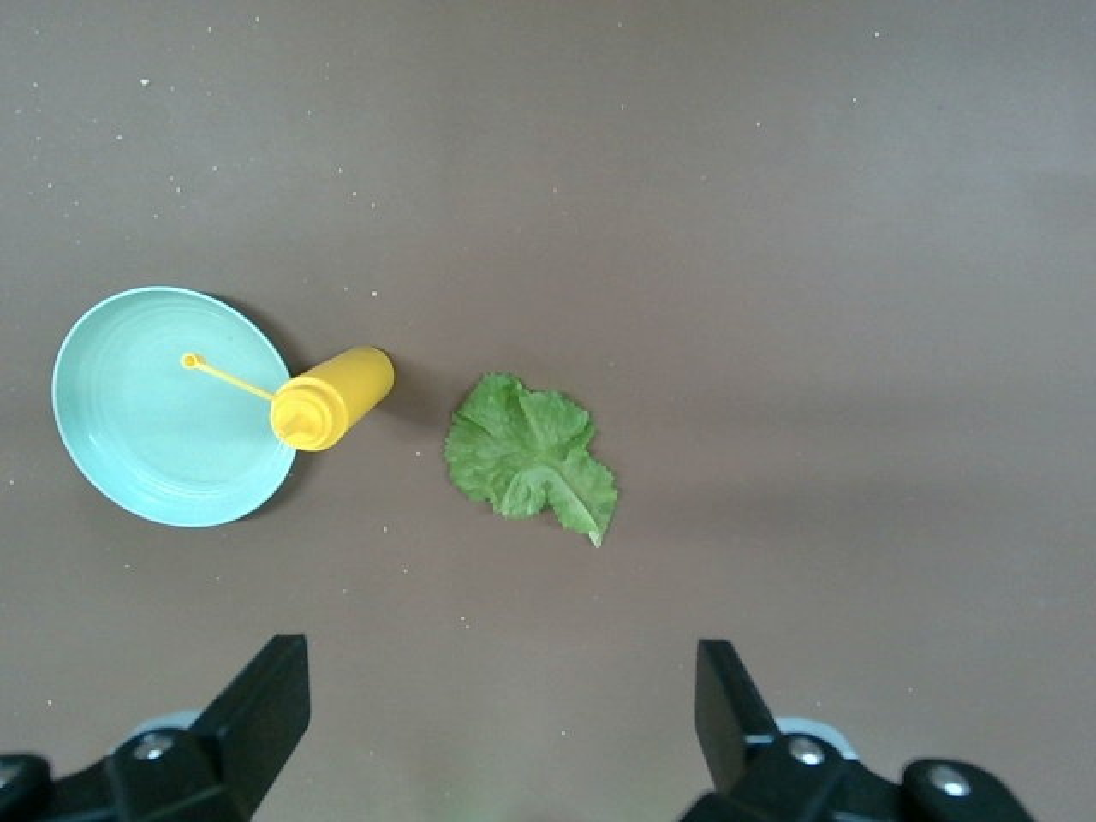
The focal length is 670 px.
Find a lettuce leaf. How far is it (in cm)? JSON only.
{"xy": [519, 458], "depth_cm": 55.0}
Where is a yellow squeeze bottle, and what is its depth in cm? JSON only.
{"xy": [317, 406], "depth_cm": 39.7}
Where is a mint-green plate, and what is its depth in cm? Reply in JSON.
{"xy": [180, 446], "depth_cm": 55.6}
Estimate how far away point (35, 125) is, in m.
0.502
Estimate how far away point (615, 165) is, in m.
0.504
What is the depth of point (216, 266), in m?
0.525
